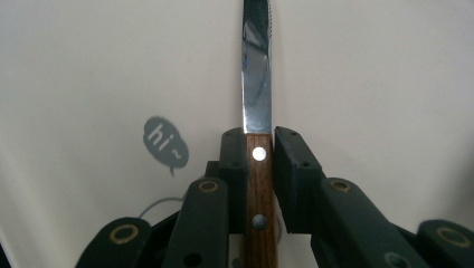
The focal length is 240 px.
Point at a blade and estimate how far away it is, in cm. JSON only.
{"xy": [257, 21], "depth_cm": 11.1}
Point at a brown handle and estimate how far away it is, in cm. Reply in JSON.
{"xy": [258, 241], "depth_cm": 8.3}
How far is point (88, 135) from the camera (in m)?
0.14
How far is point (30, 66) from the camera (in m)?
0.15
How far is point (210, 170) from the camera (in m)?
0.08
